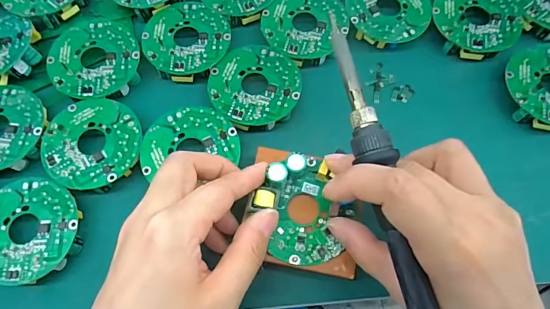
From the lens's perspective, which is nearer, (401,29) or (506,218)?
(506,218)

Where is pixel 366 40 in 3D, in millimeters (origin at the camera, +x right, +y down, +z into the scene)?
(71, -88, 289)

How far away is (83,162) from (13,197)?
48mm

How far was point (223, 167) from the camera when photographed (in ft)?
0.709

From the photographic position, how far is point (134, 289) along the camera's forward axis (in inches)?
6.06

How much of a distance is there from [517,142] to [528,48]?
0.237 feet

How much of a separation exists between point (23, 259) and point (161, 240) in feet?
0.389

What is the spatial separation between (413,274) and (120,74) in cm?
22.6

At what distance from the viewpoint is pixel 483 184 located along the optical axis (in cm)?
18.1

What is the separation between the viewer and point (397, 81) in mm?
281

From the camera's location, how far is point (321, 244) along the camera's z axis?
0.217m

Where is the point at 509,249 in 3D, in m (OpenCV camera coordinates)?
(0.102, 0.042, 0.164)

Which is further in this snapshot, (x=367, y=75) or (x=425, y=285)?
(x=367, y=75)

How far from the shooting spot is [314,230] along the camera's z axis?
0.722 ft

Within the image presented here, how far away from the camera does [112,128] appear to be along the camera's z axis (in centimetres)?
24.6

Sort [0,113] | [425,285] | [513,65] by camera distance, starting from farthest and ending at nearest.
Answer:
1. [513,65]
2. [0,113]
3. [425,285]

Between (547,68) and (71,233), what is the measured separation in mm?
345

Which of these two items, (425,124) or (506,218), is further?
(425,124)

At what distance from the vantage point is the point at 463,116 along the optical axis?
27.3 cm

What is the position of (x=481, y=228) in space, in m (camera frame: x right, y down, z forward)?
(0.090, 0.033, 0.162)

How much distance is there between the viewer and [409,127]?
269 mm

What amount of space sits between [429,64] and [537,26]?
9.3cm

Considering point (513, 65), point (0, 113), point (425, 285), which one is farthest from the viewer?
point (513, 65)
